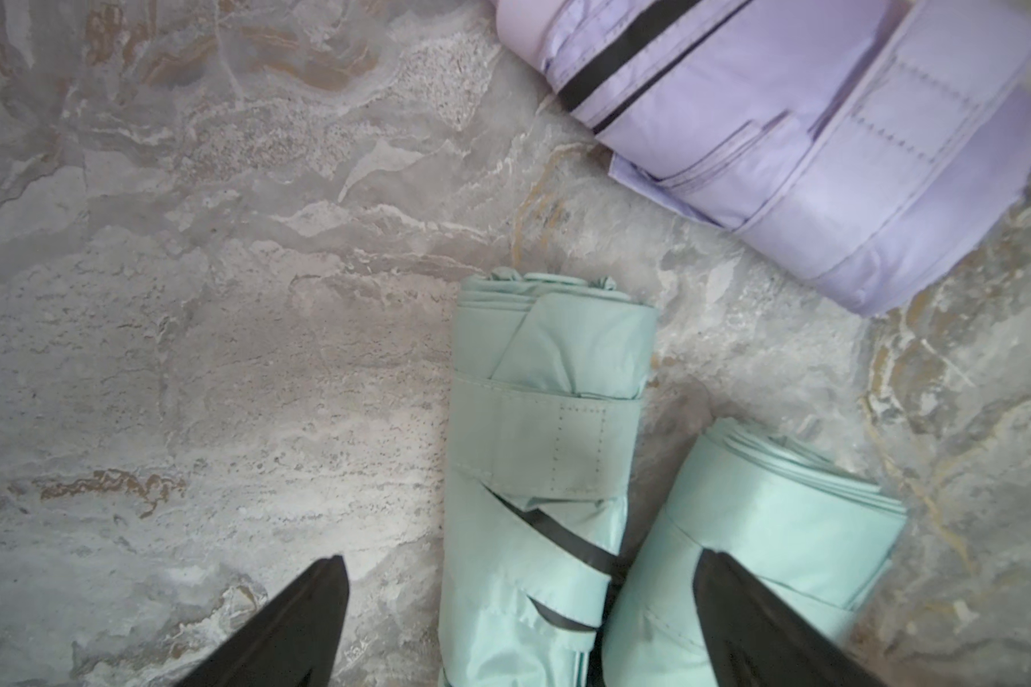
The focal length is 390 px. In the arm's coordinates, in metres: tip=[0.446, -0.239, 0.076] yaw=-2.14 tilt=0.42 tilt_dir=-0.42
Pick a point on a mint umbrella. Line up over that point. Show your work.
Mint umbrella: pixel (540, 451)
Going straight down, the gripper lands at: (526, 519)
Offset right in the picture ≈ 0.005 m
Offset up in the picture ≈ 0.021 m
Picture right, in the arm's axes = (cos(yaw), sin(yaw)) = (cos(-2.14), sin(-2.14)) = (-0.539, -0.842)
Picture up, in the arm's axes = (-sin(yaw), cos(yaw)) = (0.842, -0.539)
Move = offset right × picture right + offset up × picture up = 0.005 × (-0.539, -0.842) + 0.021 × (0.842, -0.539) = (0.015, -0.016) m
Target = tip + move = (0.446, -0.239) + (0.015, -0.016) = (0.461, -0.255) m
Length of the move = √(0.015² + (-0.016)²) = 0.022 m
Already lined up (within 0.02 m)? 0.022 ≥ 0.02, so no
